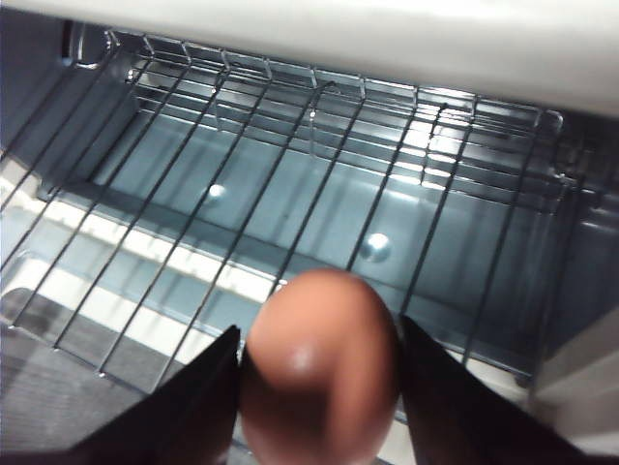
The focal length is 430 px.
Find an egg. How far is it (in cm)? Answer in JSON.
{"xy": [319, 370], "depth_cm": 10.1}
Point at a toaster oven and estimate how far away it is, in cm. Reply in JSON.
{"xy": [181, 174], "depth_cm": 27.5}
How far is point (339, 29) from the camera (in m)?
0.08
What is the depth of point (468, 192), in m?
0.24
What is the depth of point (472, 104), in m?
0.25
